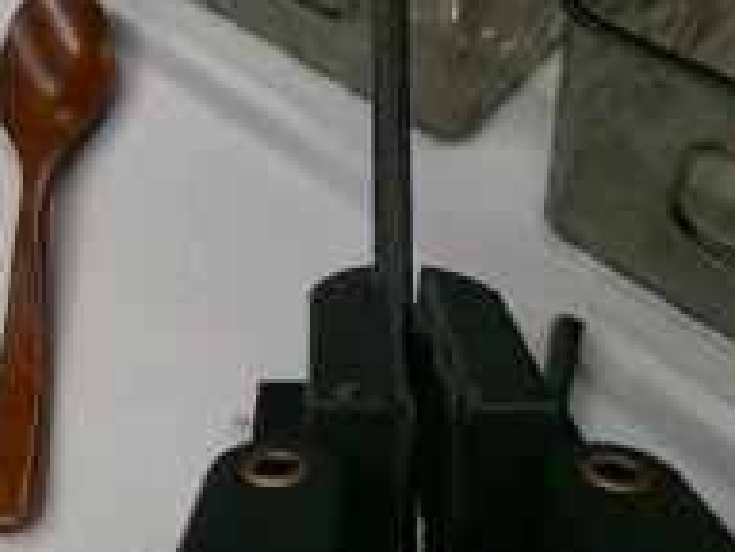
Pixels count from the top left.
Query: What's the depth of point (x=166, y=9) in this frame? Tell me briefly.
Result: Approximately 29.0 centimetres.
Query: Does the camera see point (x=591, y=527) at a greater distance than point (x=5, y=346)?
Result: No
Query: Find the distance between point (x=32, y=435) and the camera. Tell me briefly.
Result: Roughly 20.6 centimetres.
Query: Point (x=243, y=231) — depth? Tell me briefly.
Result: About 23.7 centimetres.
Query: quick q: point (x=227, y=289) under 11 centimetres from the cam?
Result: No
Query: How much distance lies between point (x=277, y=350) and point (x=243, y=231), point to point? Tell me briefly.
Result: Best guess: 4.0 centimetres.
